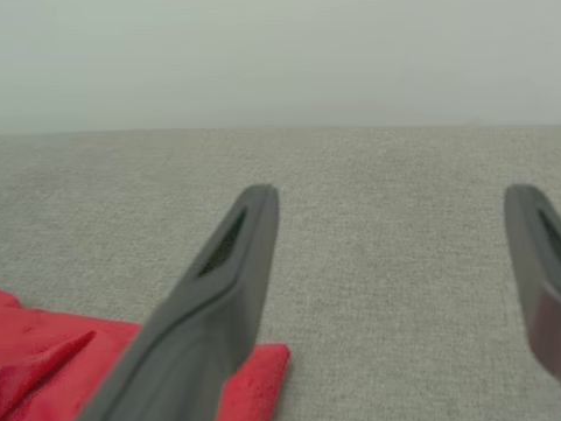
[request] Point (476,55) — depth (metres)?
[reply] 0.612 metres.
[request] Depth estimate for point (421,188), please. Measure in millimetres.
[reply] 408 millimetres.
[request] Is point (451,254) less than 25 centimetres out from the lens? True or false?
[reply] False.
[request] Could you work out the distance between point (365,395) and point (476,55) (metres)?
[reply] 0.464 metres.
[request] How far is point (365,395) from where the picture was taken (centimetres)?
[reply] 27.8 centimetres.
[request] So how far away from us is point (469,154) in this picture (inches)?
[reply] 17.3 inches.
